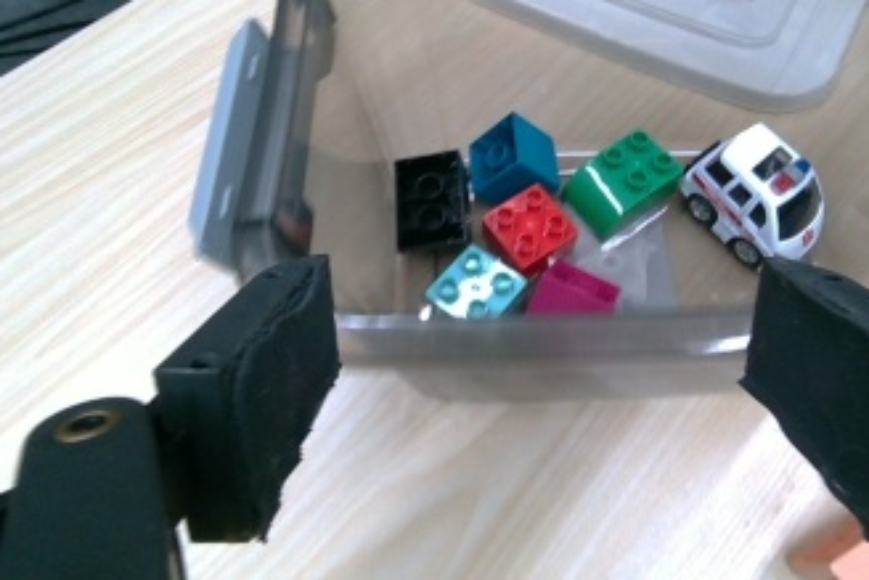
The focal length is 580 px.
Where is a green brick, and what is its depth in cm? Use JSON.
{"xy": [626, 181], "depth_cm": 26.6}
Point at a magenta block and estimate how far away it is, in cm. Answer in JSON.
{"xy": [573, 292], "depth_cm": 23.2}
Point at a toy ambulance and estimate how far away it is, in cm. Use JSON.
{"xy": [748, 184], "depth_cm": 24.5}
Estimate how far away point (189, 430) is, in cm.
6.7
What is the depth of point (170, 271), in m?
0.279
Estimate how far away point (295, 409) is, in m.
0.081
